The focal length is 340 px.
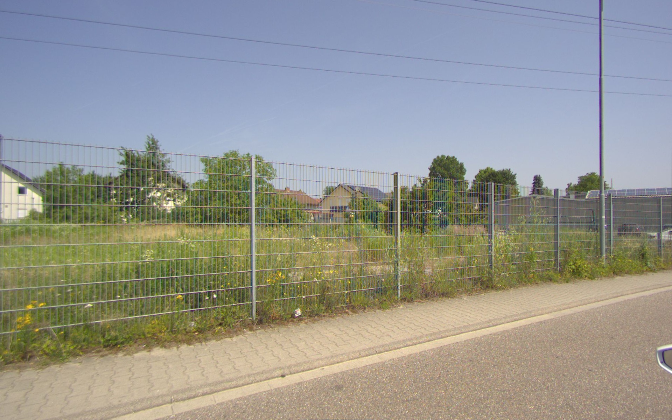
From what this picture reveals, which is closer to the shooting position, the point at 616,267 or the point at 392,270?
the point at 392,270

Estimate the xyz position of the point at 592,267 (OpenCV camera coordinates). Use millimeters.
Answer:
(6353, 1334, 8623)

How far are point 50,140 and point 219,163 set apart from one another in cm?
2577

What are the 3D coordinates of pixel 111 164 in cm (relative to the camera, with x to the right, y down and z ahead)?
(-246, -50, 373)

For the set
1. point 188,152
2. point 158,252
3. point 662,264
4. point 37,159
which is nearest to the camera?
point 37,159

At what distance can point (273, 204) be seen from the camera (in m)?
25.6

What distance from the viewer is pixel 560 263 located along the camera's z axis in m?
8.44

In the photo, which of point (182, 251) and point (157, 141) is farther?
point (157, 141)

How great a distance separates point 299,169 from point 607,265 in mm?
9009

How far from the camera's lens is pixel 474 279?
694 centimetres

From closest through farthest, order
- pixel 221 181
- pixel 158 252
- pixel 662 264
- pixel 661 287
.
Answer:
pixel 158 252 < pixel 661 287 < pixel 662 264 < pixel 221 181

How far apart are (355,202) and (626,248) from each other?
1260 centimetres

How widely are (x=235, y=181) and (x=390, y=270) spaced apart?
2358cm

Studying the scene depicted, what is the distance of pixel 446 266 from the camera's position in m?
7.86

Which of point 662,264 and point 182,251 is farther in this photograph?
point 662,264

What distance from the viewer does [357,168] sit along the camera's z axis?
17.6ft

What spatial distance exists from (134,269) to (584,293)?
7.71 meters

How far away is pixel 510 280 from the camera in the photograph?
7.18m

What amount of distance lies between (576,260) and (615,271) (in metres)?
1.48

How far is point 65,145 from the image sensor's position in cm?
364

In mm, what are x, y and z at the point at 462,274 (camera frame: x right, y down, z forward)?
(2424, 1158, 6751)

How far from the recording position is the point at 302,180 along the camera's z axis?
490 cm

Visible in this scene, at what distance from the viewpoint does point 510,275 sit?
737 centimetres
